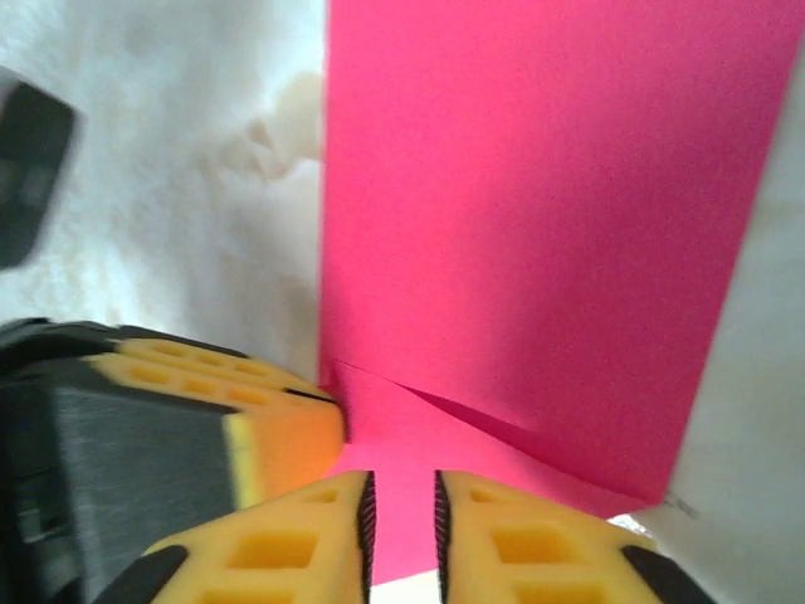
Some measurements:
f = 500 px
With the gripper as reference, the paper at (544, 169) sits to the right.
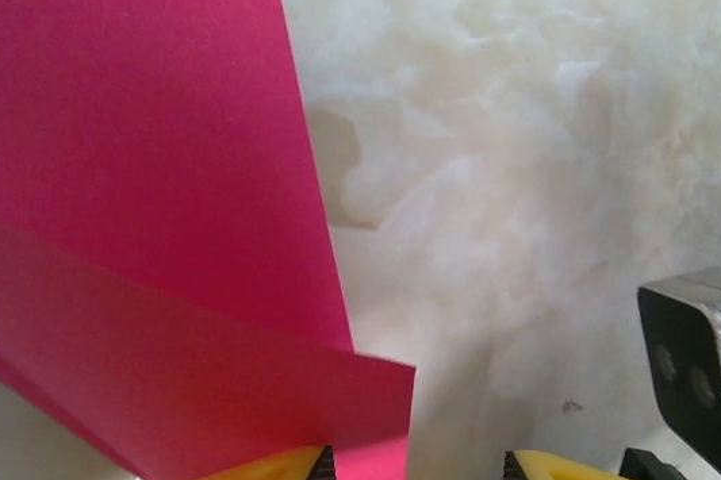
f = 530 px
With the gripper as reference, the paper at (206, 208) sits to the left.
